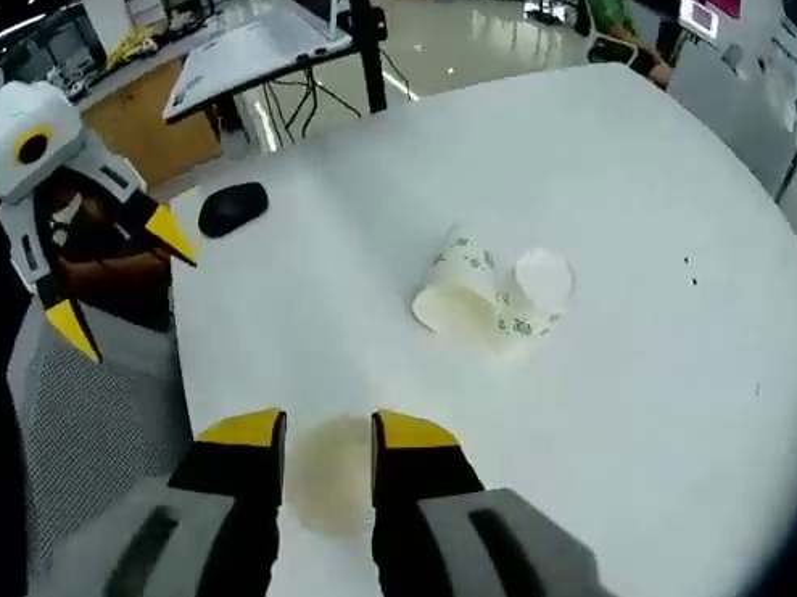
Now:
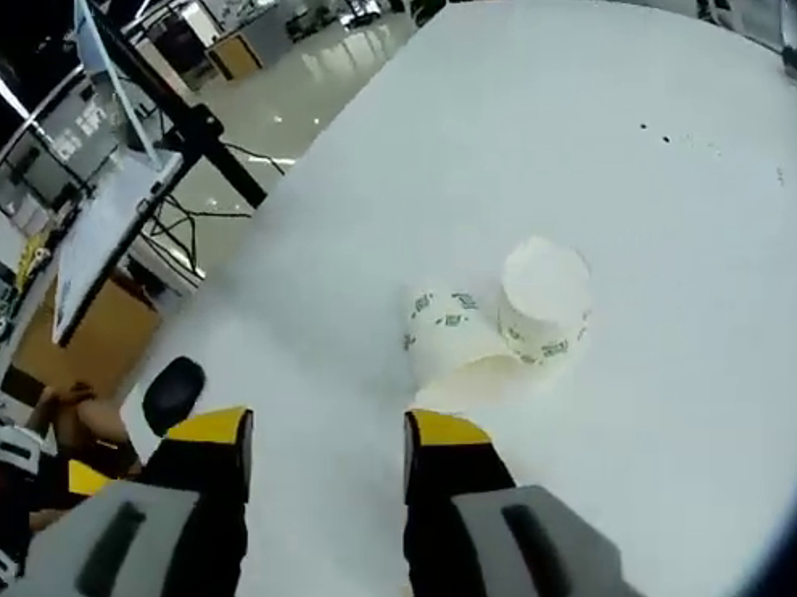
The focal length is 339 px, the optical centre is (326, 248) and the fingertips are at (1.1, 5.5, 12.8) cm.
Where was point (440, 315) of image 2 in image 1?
[469, 256]
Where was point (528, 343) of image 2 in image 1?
[509, 310]
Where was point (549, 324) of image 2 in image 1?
[529, 302]
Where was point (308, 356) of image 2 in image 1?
[358, 234]
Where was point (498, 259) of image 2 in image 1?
[522, 247]
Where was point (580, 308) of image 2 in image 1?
[552, 309]
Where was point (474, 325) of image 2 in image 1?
[485, 276]
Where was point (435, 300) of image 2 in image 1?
[470, 246]
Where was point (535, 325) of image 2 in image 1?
[520, 299]
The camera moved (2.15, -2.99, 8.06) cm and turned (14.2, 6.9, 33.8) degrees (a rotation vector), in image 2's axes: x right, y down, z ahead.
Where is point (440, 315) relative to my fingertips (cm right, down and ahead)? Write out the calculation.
Match in image 1: (469, 256)
Lens distortion: too large to triangulate
Depth ≈ 19.7 cm
Right of the camera ≈ 7.0 cm
Down from the camera ≈ 4.1 cm
From the fingertips = (right, down, depth) − fingertips = (7.0, 4.1, 19.7) − (1.1, 5.5, 12.8) = (5.9, -1.4, 6.9) cm
If I closed now, would that point be between the fingertips? no
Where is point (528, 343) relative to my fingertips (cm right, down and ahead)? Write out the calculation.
Match in image 1: (509, 310)
Lens distortion: too large to triangulate
Depth ≈ 16.5 cm
Right of the camera ≈ 11.7 cm
Down from the camera ≈ 5.5 cm
From the fingertips = (right, down, depth) − fingertips = (11.7, 5.5, 16.5) − (1.1, 5.5, 12.8) = (10.6, 0.0, 3.7) cm
If I closed now, would that point be between the fingertips? no
